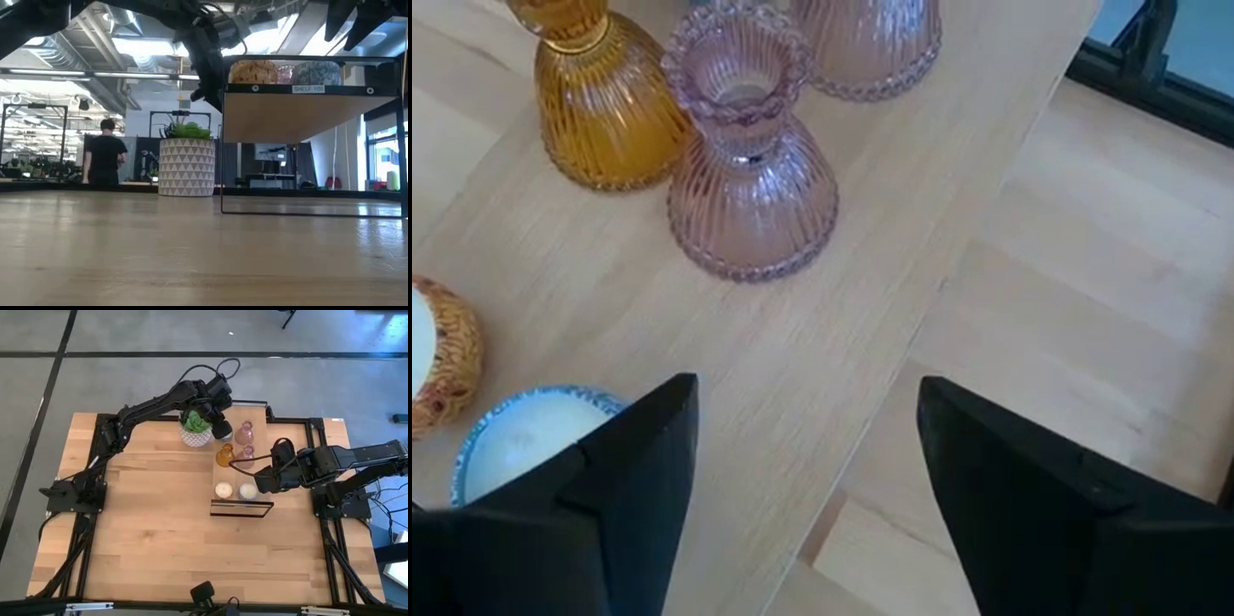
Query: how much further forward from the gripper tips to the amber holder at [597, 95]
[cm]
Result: about 12.0 centimetres
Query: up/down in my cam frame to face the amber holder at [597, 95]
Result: up
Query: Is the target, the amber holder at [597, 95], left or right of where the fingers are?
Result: left
